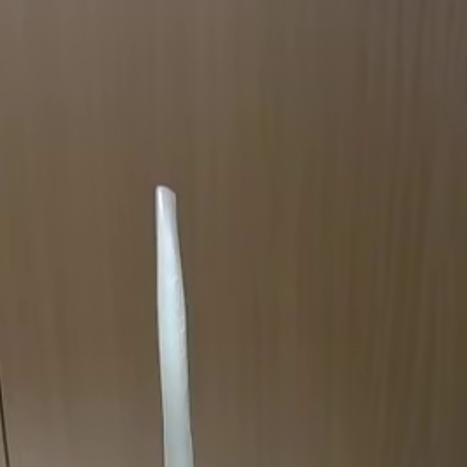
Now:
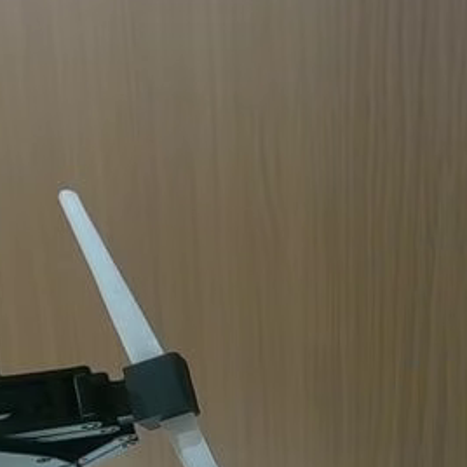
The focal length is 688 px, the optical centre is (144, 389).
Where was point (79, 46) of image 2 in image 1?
[80, 8]
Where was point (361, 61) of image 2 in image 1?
[358, 24]
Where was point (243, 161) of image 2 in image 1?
[240, 123]
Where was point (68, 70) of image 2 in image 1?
[69, 33]
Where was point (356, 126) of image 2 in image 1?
[352, 88]
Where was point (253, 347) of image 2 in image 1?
[247, 308]
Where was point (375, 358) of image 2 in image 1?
[366, 317]
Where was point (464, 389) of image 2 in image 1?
[451, 347]
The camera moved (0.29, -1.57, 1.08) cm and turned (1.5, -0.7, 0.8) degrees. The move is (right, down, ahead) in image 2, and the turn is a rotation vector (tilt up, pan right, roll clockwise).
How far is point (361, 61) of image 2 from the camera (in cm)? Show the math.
Match in image 1: (358, 24)
Lens distortion: too large to triangulate
Estimated depth ≈ 36.8 cm
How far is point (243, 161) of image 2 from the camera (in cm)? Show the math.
Match in image 1: (240, 123)
Lens distortion: small
With the camera's turn undone = (240, 123) rotated by (-1.5, 0.7, -0.8) degrees = (244, 142)
Disparity in y = 142 - 161 = -19 px
Pixels from centre = 142 - 389 = -247 px
Depth = (focal length × move down - pixels from centre × move ahead) / disparity = (688 × (-1.57) - (-247) × 1.08) / (-19) = (-1080.16 - (-266.76)) / (-19) = -813.4 / (-19) = 42.8 cm
